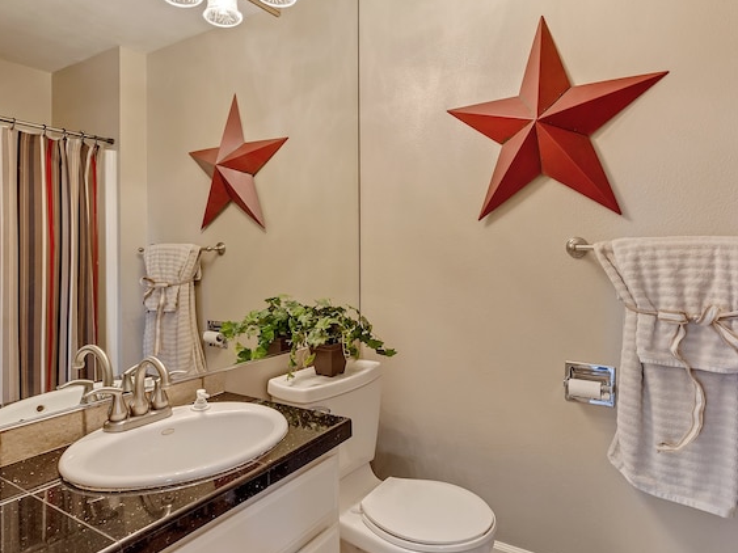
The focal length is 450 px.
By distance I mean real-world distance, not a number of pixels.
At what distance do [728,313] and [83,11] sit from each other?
1.95 meters

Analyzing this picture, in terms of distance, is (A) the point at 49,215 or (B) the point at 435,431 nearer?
(A) the point at 49,215

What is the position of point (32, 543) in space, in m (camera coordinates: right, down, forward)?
(-0.54, 0.43, 0.74)

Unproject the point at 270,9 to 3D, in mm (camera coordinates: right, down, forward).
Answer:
(-364, -991, 1729)

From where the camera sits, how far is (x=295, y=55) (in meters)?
1.95

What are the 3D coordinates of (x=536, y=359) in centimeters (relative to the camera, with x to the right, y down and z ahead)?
(63, 31, 167)

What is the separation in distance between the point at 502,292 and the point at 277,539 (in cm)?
114

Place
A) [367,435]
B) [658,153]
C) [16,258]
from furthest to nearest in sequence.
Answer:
[367,435]
[658,153]
[16,258]

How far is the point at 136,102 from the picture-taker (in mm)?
1361

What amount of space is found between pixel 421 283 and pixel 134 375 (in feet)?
3.65

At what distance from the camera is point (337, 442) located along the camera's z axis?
1.22 meters

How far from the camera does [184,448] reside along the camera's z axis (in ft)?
3.95

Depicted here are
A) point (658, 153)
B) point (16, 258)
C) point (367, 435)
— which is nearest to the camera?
point (16, 258)

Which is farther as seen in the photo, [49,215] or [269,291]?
[269,291]

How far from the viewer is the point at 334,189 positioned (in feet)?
6.74

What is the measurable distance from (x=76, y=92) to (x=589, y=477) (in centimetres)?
197

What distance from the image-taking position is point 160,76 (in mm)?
1438

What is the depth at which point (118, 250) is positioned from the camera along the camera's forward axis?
130 cm

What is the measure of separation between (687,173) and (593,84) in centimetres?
43

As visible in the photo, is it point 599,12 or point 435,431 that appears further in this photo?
point 435,431

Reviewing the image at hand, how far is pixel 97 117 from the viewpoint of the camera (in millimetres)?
1249

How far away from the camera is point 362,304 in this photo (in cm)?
208

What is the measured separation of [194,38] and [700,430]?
6.56 ft
